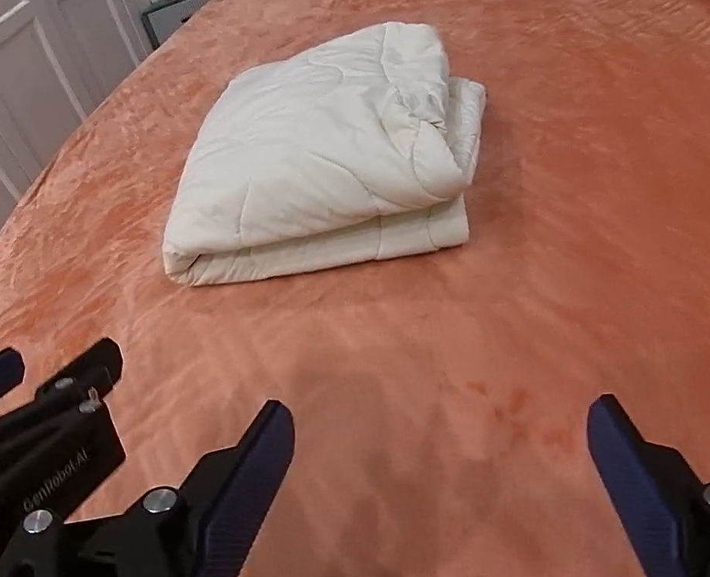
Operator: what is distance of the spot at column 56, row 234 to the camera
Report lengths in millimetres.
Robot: 536 millimetres.
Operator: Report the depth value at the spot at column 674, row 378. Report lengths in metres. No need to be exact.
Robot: 0.24 metres.
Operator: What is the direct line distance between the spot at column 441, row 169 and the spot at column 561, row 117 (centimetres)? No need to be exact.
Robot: 23 centimetres.
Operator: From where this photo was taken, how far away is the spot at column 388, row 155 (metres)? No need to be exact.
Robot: 0.30 metres.
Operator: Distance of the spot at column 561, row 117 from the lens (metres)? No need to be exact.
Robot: 0.43 metres.
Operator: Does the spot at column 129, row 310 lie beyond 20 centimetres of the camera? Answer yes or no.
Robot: Yes.
